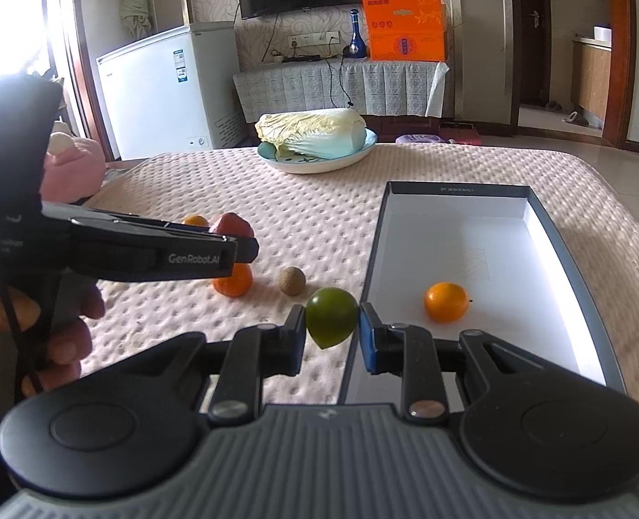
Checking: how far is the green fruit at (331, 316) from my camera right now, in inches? around 5.4 inches
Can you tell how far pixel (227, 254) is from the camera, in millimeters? around 166 millimeters
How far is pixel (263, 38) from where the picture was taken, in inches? around 75.6 inches
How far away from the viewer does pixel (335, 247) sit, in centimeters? around 35.4 centimeters
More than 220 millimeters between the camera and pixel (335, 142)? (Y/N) Y
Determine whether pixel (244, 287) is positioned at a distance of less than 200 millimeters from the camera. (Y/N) N
